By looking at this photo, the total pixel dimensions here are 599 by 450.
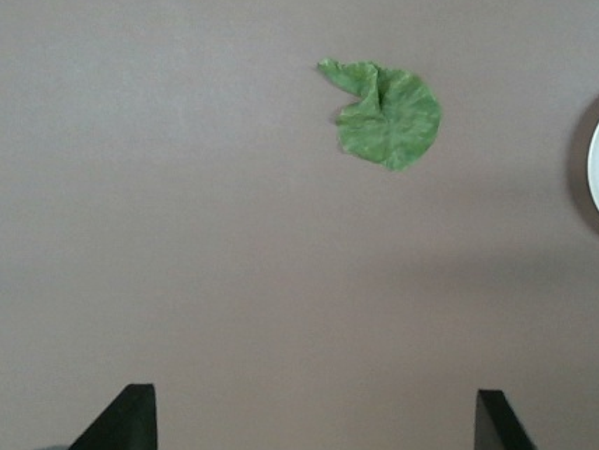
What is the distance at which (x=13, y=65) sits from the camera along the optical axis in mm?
614

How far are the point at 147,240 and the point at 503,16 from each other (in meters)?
0.463

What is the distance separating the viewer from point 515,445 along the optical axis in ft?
0.381

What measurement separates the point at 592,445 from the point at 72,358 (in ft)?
2.065

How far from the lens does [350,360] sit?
0.636 m

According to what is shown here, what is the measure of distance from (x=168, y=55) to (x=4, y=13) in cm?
18.0

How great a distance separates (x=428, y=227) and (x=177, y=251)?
0.940 feet

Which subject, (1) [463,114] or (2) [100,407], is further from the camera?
(2) [100,407]

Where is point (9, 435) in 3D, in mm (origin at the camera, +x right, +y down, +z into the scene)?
(-347, 252, 692)

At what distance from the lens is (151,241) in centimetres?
63.4

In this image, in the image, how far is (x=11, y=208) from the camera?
0.642 m

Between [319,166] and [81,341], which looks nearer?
[319,166]

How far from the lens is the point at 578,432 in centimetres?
62.4

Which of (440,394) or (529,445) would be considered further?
(440,394)

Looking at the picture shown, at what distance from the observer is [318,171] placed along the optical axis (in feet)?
1.974

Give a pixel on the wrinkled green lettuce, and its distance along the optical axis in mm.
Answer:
(385, 114), 579 mm

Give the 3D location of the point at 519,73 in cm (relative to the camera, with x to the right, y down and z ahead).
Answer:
(23.9, -16.4, 56.2)

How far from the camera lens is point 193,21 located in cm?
58.7
